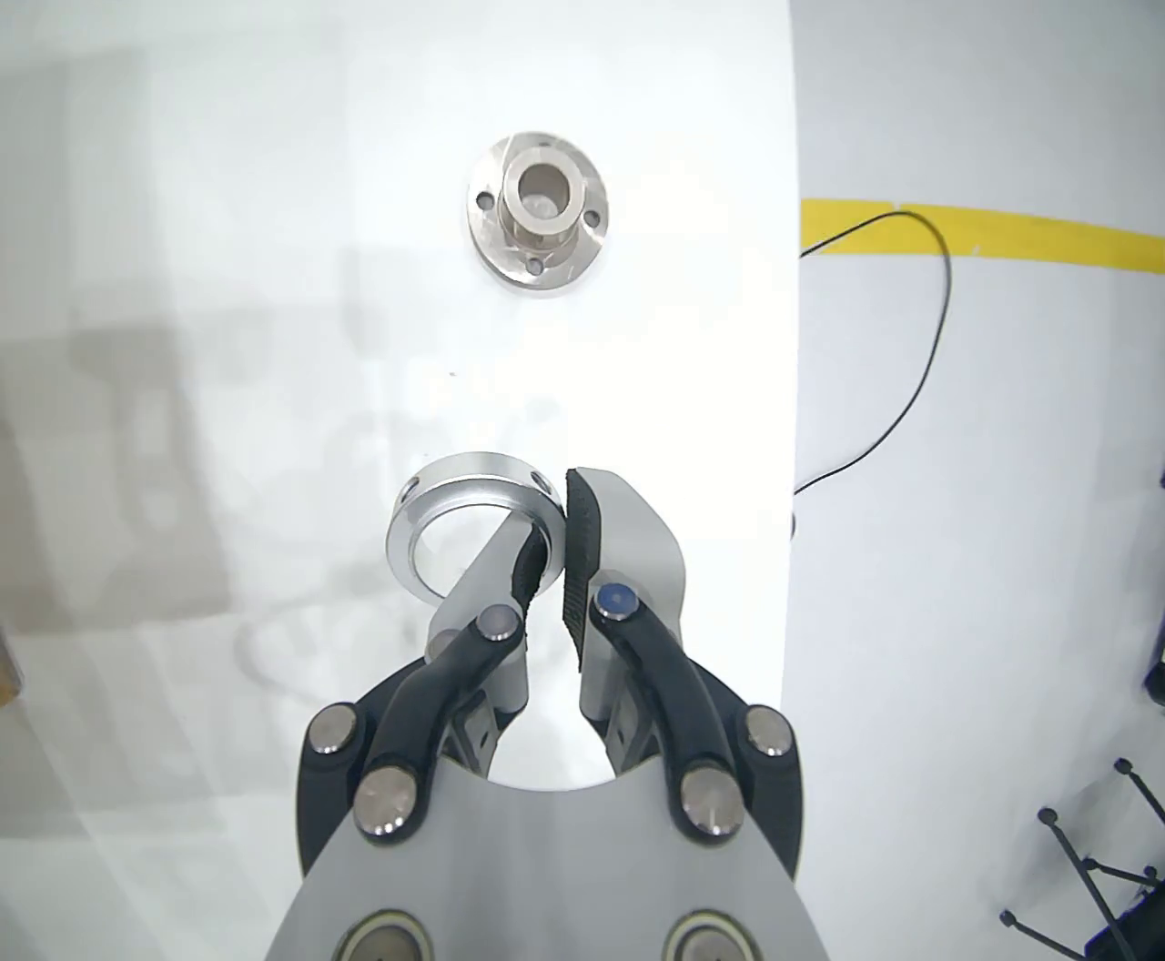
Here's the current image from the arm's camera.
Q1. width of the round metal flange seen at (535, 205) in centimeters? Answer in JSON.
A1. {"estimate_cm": 5.9}

